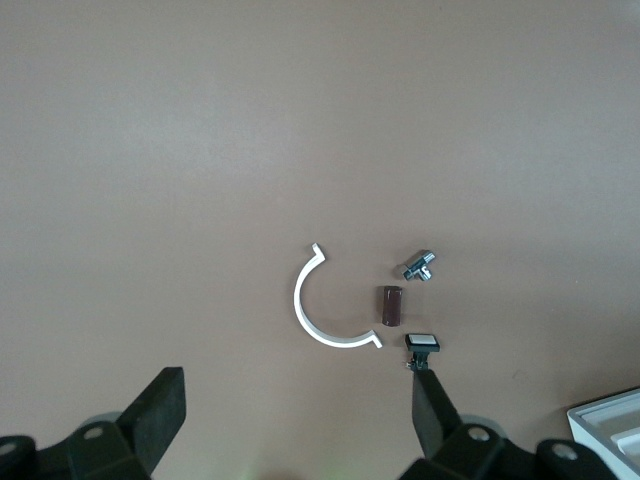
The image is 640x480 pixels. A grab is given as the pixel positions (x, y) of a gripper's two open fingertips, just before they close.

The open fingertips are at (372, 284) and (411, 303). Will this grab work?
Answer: Yes

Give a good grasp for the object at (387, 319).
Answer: [[375, 303], [404, 304]]

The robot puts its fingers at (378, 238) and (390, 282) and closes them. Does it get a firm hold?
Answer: No

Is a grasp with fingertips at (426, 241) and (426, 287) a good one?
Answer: Yes

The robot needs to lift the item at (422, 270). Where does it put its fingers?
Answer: [[400, 281], [433, 245]]

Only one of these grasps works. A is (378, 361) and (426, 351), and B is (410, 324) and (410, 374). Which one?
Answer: B

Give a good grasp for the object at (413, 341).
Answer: [[400, 359], [442, 336]]

